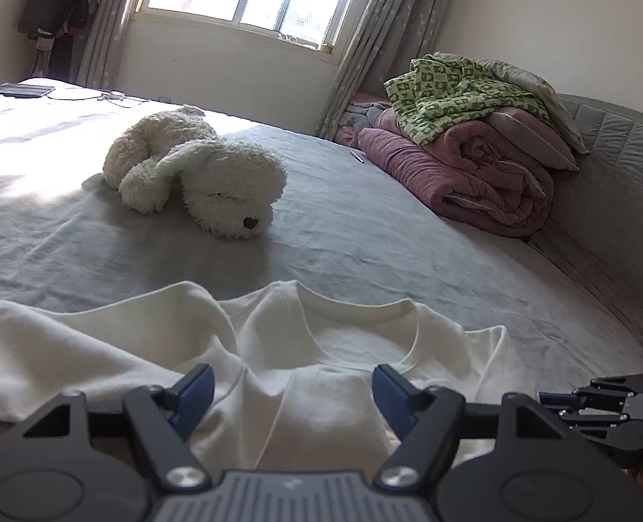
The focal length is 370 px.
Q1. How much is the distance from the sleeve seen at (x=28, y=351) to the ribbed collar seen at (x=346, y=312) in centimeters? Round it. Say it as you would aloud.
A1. Twenty-seven centimetres

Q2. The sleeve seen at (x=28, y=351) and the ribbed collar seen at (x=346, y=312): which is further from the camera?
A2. The ribbed collar

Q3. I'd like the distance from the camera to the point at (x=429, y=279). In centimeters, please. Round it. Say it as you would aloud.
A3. Fifty-four centimetres

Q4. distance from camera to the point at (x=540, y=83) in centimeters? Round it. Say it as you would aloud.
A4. Ninety centimetres

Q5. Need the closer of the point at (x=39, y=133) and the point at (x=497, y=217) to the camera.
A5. The point at (x=39, y=133)

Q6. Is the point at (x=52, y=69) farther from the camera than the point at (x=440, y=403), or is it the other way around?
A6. The point at (x=52, y=69)

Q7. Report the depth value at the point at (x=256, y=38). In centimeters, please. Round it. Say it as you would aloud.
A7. Two hundred ten centimetres

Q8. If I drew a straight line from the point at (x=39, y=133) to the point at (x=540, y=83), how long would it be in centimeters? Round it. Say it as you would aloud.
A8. One hundred thirty-five centimetres

